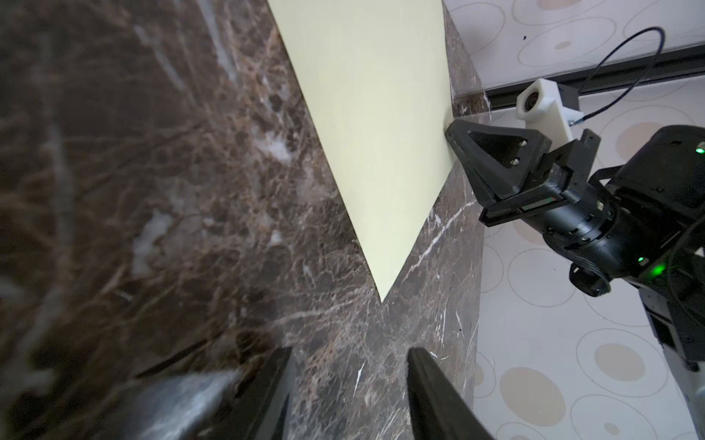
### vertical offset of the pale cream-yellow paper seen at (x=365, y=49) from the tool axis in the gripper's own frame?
up by 10.4 cm

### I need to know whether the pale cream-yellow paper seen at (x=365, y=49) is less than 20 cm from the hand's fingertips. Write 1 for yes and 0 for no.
1

